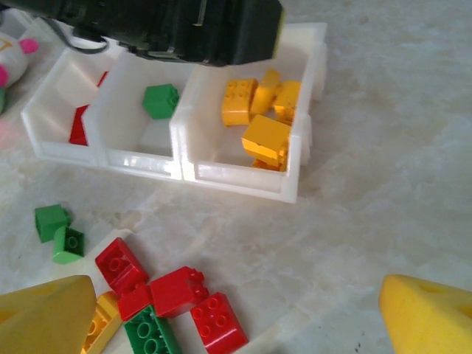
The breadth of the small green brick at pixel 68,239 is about 3 cm.
